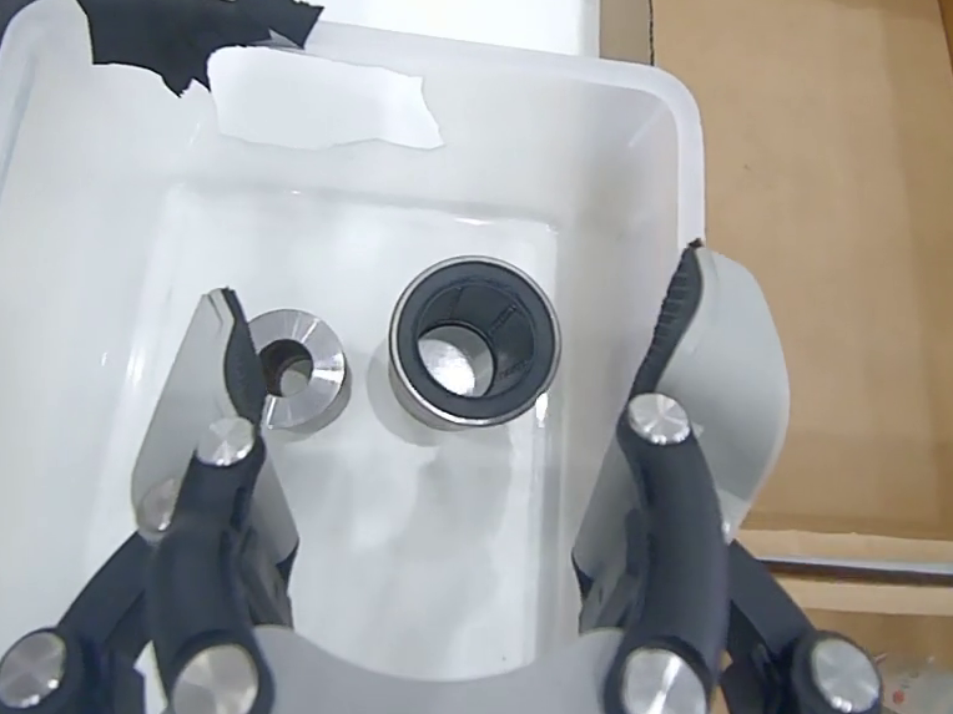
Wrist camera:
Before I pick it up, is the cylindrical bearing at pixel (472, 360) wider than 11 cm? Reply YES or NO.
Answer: NO.
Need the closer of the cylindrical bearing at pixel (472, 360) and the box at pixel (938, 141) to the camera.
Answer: The cylindrical bearing.
